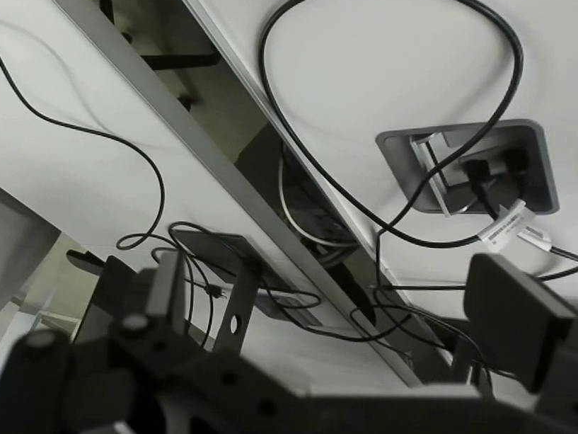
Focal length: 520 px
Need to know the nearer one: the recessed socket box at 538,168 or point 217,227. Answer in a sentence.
Of the recessed socket box at 538,168 and point 217,227, the shallower in depth is the recessed socket box at 538,168.
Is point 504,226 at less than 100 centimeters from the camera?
Yes.
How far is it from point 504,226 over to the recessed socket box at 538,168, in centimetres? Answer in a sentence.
The distance of point 504,226 from the recessed socket box at 538,168 is about 6.4 centimeters.
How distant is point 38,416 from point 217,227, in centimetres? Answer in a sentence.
A straight line from point 217,227 to point 38,416 would be 82.3 centimeters long.
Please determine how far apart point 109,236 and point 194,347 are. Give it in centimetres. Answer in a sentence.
A straight line from point 109,236 to point 194,347 would be 110.5 centimeters long.
